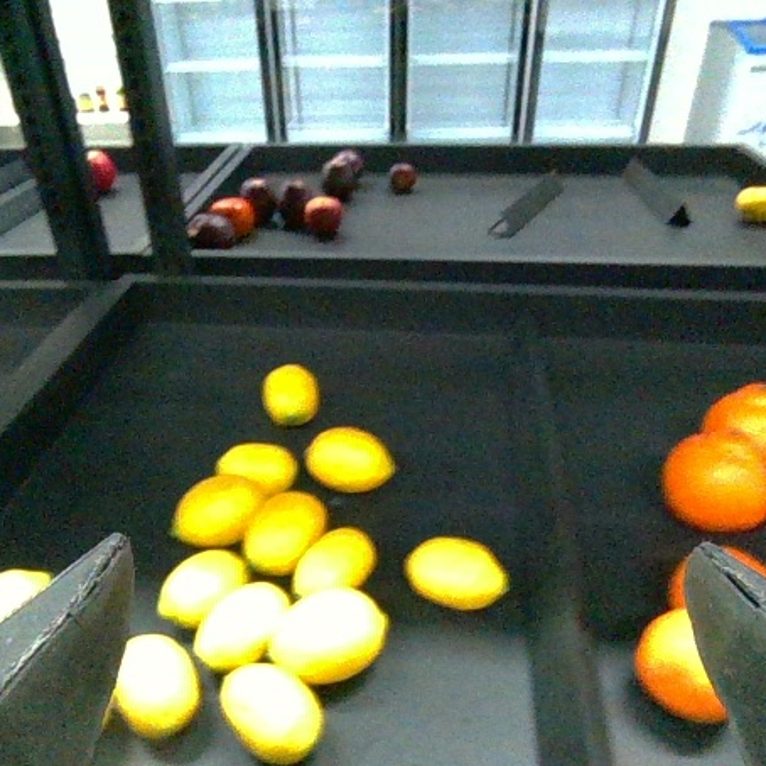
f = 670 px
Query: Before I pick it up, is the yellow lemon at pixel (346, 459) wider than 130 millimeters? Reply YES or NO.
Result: NO
